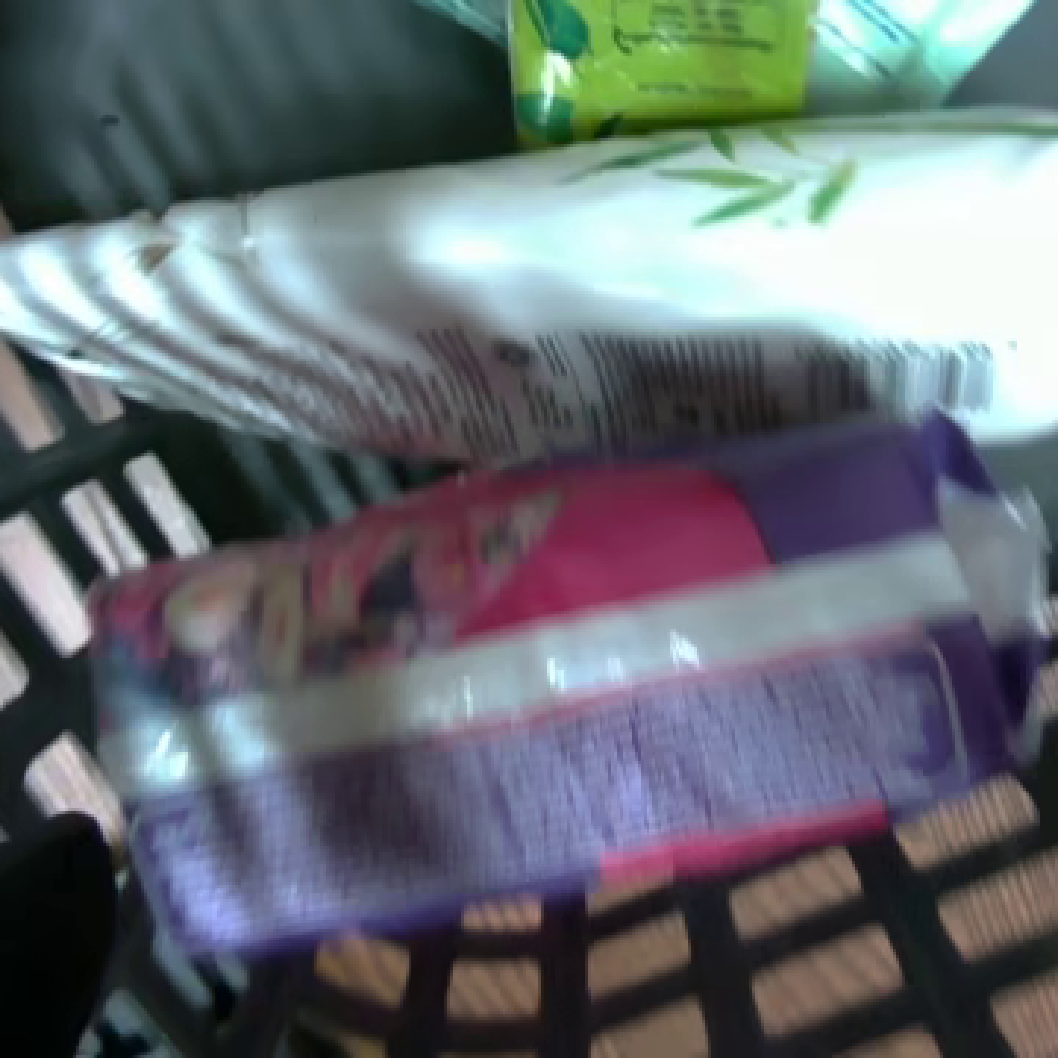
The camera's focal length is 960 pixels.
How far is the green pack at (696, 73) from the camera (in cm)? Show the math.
True size ≈ 4.8 cm
Edge pixels: (515, 73), (806, 73)
Size in pixels = 806 − 515 = 291 px
Depth = focal length × true size / size in pixels = 960 × 4.8 / 291 = 15.8 cm
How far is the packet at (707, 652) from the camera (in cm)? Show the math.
True size ≈ 12.2 cm
Edge pixels: (105, 763), (1044, 590)
Size in pixels = √((1044 − 105)² + (763 − 590)²) = 955 px
Depth = focal length × true size / size in pixels = 960 × 12.2 / 955 = 12.3 cm
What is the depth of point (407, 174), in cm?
14.7
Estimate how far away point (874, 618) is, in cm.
10.9
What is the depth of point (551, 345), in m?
0.149
